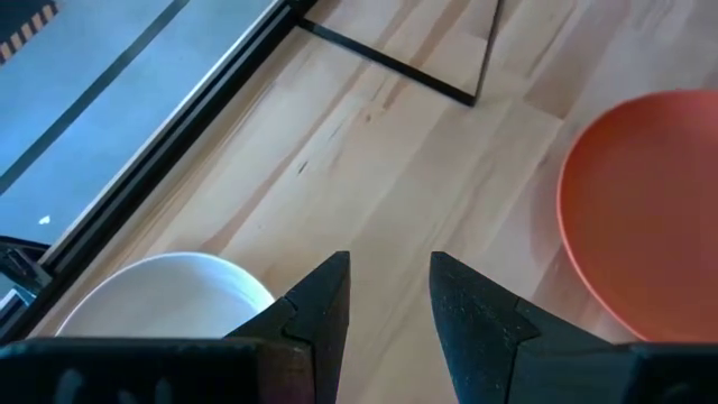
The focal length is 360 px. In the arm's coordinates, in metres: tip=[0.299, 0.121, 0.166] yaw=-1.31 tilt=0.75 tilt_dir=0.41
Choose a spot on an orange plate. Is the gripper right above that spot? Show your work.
Orange plate: at (640, 175)
Going straight down, the gripper lands at: (407, 319)
Offset right in the image ≈ 0.184 m
Offset up in the image ≈ 0.102 m
Image right, in the arm's axes = (cos(yaw), sin(yaw)) = (cos(-1.31), sin(-1.31)) = (0.258, -0.966)
Image up, in the arm's axes = (-sin(yaw), cos(yaw)) = (0.966, 0.258)
Move = offset right × image right + offset up × image up = 0.184 × (0.258, -0.966) + 0.102 × (0.966, 0.258) = (0.146, -0.151) m
Target = tip + move = (0.299, 0.121) + (0.146, -0.151) = (0.445, -0.030) m
Distance to move = √(0.146² + (-0.151)²) = 0.210 m
Lined up (within 0.02 m)? 0.210 ≥ 0.02, so no
